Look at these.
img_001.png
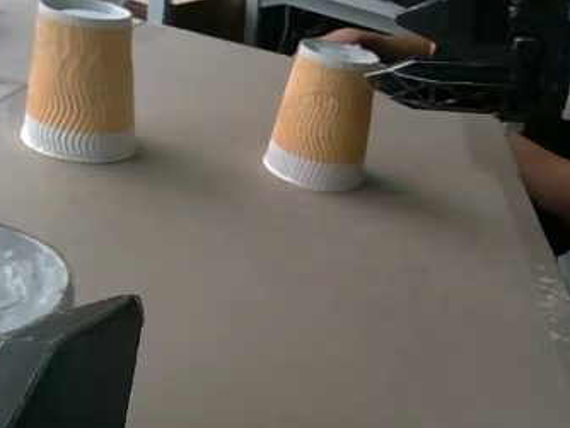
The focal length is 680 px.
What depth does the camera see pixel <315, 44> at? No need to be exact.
0.42 metres
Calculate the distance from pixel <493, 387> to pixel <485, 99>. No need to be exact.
0.16 metres
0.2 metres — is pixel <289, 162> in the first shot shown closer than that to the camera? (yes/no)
no
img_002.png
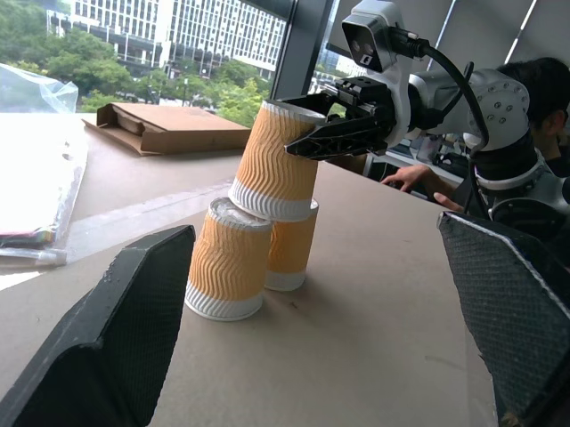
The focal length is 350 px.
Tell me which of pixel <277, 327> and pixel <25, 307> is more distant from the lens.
pixel <277, 327>
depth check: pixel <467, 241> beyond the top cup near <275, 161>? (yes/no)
no
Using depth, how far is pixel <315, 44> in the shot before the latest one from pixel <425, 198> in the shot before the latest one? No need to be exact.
0.13 metres
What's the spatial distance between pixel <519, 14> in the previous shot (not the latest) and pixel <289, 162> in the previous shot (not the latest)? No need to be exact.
0.16 metres
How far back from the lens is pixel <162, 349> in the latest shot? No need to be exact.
0.07 metres
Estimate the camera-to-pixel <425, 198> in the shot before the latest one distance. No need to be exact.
0.46 metres
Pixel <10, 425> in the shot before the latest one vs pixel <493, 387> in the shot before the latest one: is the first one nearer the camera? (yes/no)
yes
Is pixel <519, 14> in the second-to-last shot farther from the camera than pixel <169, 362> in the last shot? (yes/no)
yes
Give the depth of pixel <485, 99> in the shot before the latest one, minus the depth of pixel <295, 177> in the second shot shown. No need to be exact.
0.09 metres
